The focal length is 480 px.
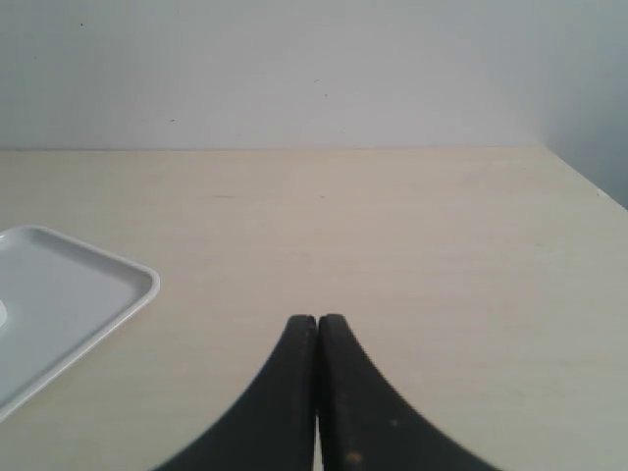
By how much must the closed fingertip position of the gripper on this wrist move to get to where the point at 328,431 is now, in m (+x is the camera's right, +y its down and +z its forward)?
(0.001, 0.006, -0.031)

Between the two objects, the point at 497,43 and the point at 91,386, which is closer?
the point at 91,386

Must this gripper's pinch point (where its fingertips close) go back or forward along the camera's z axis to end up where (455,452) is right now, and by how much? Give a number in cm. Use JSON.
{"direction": "back", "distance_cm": 5.6}

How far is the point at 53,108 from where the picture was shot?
65.1 centimetres

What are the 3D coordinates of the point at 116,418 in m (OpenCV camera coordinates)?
(-0.124, 0.128, 0.310)

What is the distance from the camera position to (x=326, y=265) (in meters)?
0.46

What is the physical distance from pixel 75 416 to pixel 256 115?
458mm

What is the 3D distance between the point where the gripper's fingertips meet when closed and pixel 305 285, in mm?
312

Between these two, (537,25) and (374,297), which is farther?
(537,25)

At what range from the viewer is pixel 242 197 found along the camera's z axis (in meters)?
0.57

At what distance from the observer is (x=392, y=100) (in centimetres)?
67.6

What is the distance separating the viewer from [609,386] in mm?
346

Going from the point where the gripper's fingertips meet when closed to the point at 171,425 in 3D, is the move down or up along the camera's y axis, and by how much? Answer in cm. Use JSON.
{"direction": "down", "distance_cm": 9.8}

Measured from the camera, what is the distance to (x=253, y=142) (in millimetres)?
698

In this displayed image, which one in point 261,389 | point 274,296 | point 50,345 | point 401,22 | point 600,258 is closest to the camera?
point 261,389

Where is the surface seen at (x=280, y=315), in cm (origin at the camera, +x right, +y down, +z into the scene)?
(-2.7, 8.1, 39.6)

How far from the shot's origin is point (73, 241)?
1.533 ft

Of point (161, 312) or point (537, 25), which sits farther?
point (537, 25)

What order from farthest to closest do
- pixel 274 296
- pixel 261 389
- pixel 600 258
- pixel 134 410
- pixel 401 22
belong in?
pixel 401 22 → pixel 600 258 → pixel 274 296 → pixel 134 410 → pixel 261 389

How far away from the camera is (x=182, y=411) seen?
1.035ft

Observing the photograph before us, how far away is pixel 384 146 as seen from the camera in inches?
28.11

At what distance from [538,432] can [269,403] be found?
0.977ft

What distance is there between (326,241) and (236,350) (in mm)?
165

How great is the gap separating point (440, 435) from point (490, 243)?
461 mm

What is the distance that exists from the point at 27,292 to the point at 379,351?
0.968ft

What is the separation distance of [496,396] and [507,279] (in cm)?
14.3

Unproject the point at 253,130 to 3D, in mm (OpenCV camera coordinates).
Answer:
(-84, -122, 686)
